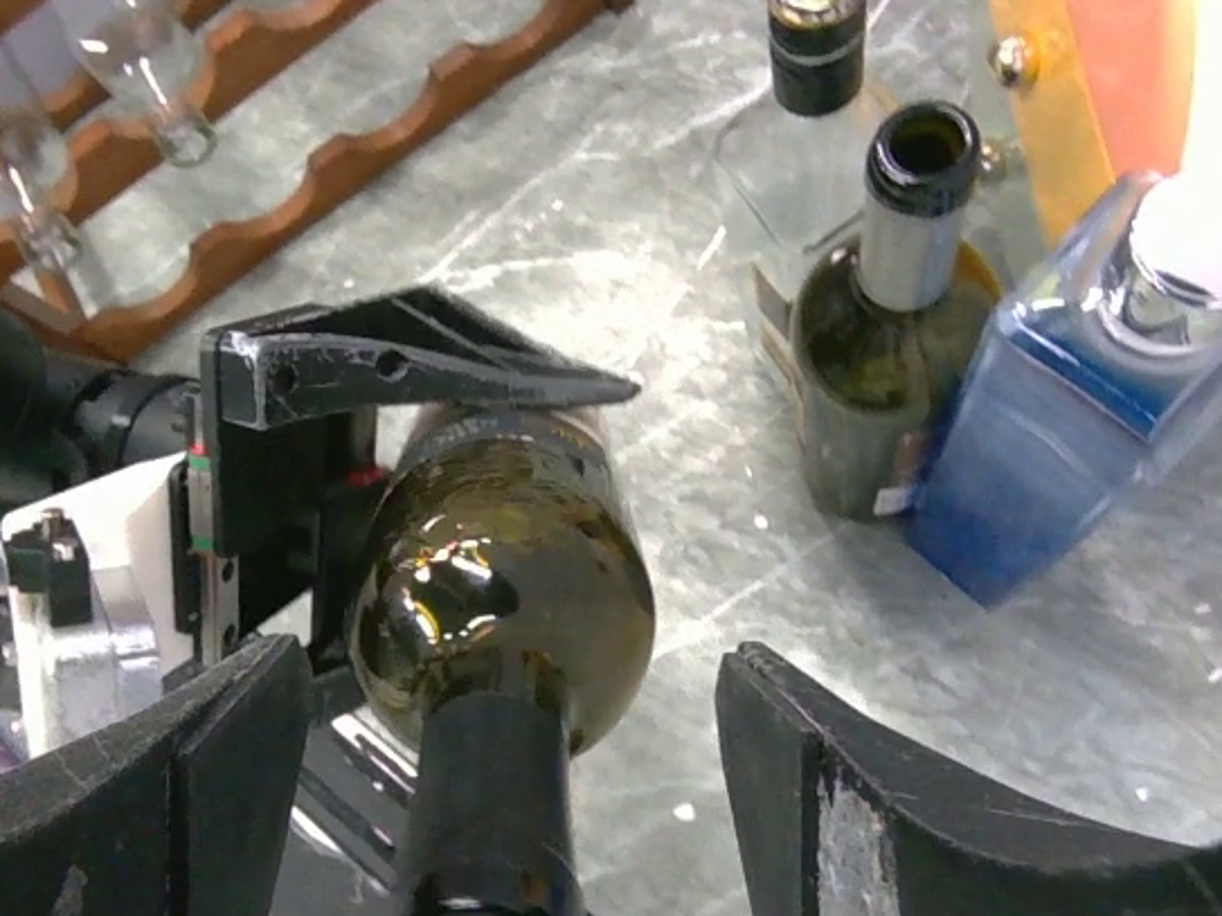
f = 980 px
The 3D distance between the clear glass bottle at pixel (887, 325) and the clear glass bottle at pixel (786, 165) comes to 7.3 centimeters.
